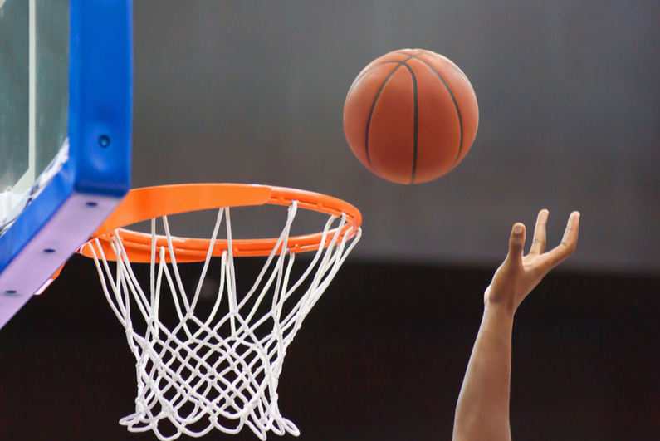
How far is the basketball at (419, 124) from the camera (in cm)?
557.8
